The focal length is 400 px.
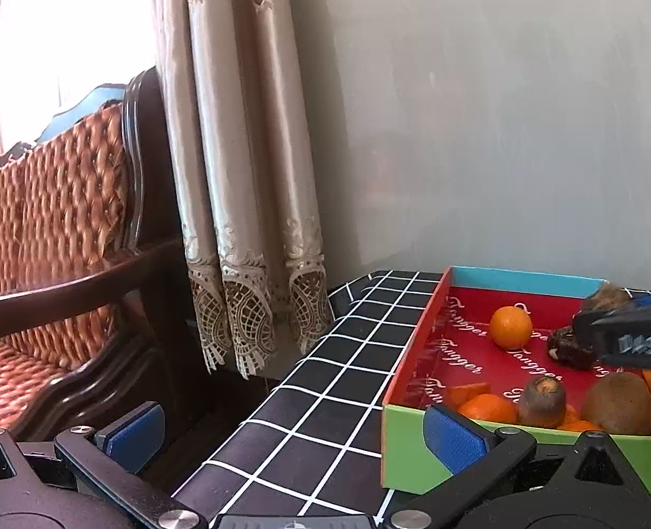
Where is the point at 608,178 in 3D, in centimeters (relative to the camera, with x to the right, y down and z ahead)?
(40.9, -13.6, 45.4)

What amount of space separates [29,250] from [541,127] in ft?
3.504

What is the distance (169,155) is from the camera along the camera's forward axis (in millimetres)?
626

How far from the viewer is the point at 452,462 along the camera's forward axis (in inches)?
4.14

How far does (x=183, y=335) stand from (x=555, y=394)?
1.928 ft

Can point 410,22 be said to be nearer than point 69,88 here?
Yes

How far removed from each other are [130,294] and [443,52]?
622 mm

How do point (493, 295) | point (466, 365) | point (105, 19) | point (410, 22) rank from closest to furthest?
point (466, 365), point (493, 295), point (410, 22), point (105, 19)

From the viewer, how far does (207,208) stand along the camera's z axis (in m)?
0.540

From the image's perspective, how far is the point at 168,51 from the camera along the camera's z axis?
1.611ft

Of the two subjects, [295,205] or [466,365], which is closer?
[466,365]

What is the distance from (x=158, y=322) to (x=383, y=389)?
451 mm

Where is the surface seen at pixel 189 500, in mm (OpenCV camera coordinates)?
(-77, 134, 187)

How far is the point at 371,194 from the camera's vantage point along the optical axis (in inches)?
24.26

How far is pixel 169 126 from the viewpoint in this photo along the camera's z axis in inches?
20.31

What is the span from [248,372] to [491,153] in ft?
1.605

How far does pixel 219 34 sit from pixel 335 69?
193 millimetres

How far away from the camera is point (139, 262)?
1.803 ft

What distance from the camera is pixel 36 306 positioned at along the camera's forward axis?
38.0 centimetres

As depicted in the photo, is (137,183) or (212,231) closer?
(212,231)

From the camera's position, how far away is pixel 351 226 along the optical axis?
25.29 inches

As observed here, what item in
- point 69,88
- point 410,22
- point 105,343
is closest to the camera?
point 410,22

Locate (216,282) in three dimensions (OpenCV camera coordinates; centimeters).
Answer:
(-15.9, 2.5, 56.2)
